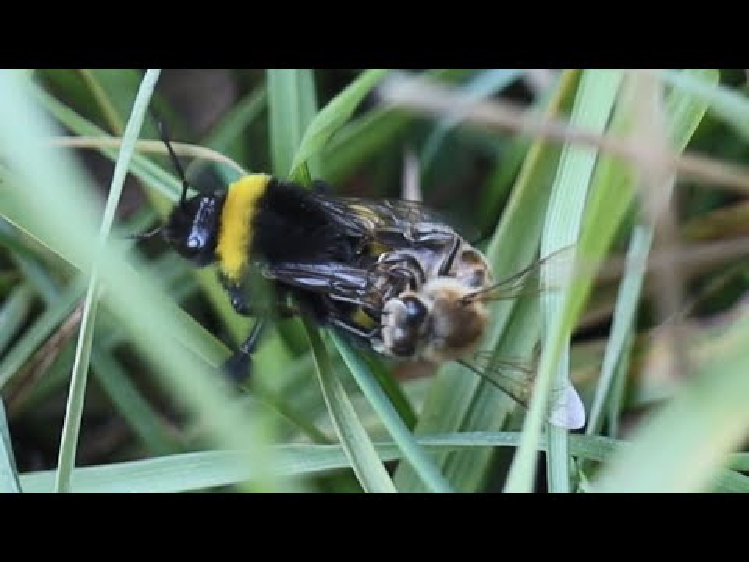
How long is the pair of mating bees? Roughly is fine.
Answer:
4 cm
